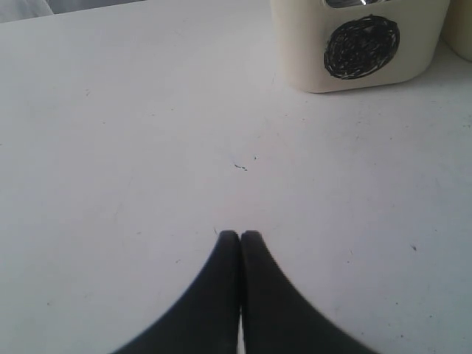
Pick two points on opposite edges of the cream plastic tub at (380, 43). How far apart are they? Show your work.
Actual size: about 14.4 cm
Opposite edges: (279, 46), (435, 46)
Size in the image = 435 - 279 = 156 px
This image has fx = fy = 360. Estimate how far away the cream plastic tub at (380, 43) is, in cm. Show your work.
Depth = focal length * actual size / size in the image = 360 * 14.4 / 156 = 33.2 cm
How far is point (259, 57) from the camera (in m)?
0.451
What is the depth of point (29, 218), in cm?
31.4
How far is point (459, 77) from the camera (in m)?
0.360
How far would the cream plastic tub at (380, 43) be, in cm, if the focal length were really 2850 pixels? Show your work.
Depth = focal length * actual size / size in the image = 2850 * 14.4 / 156 = 263.1 cm
